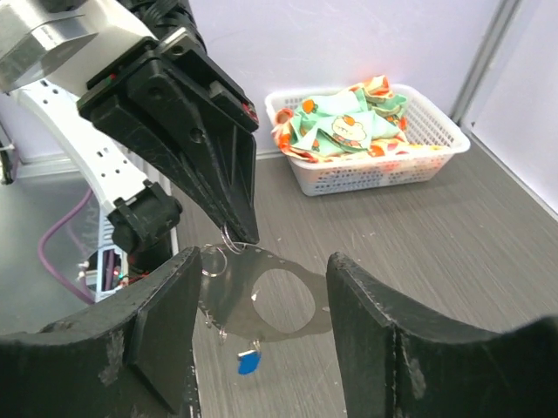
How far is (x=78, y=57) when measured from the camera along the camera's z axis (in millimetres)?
187

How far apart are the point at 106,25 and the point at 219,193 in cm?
10.6

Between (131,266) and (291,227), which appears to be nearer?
(131,266)

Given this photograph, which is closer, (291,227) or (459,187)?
(291,227)

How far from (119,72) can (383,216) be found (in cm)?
58.3

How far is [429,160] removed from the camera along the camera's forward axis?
0.716 m

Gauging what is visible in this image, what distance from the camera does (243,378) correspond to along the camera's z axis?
0.484 metres

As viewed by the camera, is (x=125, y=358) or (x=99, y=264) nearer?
(x=125, y=358)

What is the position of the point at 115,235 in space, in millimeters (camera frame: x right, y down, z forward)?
(-219, 36, 498)

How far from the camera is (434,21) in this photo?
0.783m

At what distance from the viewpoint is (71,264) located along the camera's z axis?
1.913 ft

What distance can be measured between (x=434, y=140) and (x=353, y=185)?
210mm

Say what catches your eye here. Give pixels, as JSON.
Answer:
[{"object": "blue key", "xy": [249, 362]}]

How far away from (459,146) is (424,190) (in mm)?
110

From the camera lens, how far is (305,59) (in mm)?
769

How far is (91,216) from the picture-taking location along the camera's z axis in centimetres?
65.3

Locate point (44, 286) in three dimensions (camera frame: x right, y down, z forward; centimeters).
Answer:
(-35.1, 11.6, 55.1)

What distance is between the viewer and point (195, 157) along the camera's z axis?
0.734ft
